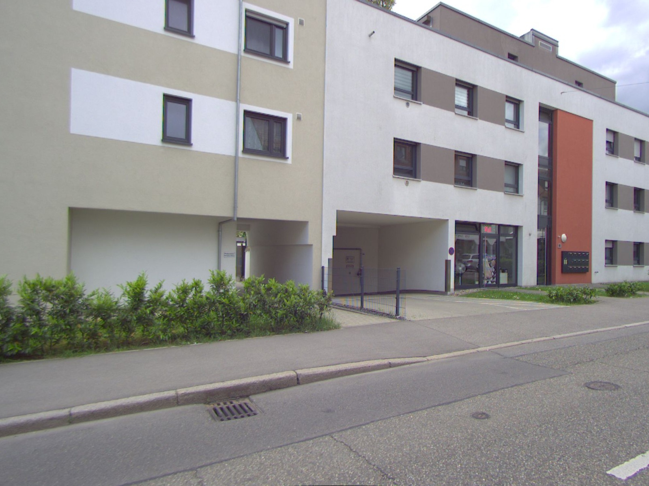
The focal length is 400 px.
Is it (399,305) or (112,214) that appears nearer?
(399,305)

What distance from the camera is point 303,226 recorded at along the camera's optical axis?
12851 mm

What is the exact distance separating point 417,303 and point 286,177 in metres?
5.32

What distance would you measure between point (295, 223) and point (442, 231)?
602 centimetres

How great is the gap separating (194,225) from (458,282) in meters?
10.4

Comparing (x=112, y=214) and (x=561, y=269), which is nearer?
(x=112, y=214)

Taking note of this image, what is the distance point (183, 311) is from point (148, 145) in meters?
5.81

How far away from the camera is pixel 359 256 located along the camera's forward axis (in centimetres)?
2054

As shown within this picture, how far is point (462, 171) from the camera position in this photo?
17.9 meters

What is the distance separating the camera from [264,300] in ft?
23.2

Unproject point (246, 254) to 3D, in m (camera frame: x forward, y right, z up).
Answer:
(22.02, -4.28, -0.62)

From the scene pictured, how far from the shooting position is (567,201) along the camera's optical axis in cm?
1953

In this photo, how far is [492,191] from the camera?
1675cm

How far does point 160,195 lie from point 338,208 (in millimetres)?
5579

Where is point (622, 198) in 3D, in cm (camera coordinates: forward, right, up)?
(2204, 1688, 245)

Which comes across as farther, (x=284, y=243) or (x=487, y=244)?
(x=487, y=244)

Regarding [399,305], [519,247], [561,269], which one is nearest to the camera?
[399,305]

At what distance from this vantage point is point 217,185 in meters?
11.3

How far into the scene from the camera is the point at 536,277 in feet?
65.0

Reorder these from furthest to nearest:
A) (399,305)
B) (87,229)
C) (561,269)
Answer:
(561,269) → (87,229) → (399,305)

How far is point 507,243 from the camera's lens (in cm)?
1908

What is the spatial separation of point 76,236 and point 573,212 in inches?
833

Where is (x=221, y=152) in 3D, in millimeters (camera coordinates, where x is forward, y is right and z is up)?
(11407, -2892, 2451)
